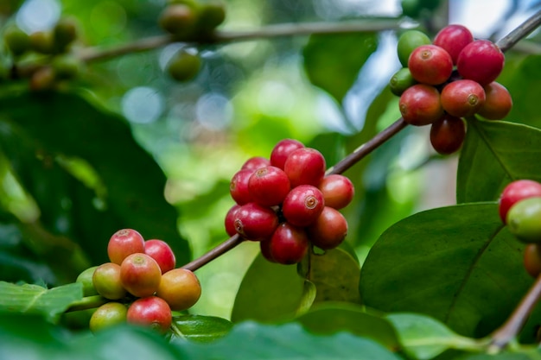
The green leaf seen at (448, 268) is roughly 5.2 cm across.
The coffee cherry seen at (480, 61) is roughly 1.4 cm across.
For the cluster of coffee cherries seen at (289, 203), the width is 3.8 cm.
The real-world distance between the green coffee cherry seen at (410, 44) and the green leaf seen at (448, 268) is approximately 7.7 cm.
